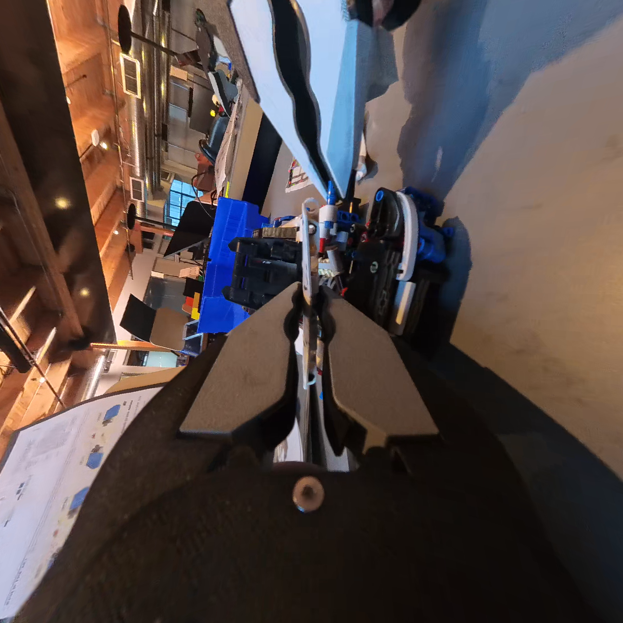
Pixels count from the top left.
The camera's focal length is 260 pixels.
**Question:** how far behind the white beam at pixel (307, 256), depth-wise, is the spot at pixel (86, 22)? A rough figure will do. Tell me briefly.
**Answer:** About 4334 mm further away.

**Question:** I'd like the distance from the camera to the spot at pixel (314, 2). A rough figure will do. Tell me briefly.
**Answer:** Close to 102 mm.

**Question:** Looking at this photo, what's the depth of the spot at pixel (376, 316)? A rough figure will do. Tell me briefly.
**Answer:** Maybe 118 mm.

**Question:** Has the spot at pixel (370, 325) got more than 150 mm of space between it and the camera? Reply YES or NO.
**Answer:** NO.

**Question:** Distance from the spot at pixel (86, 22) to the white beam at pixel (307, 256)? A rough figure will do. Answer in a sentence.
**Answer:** The distance is about 7576 mm.

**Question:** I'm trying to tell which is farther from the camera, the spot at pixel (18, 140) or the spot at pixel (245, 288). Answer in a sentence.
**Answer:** The spot at pixel (18, 140) is farther.

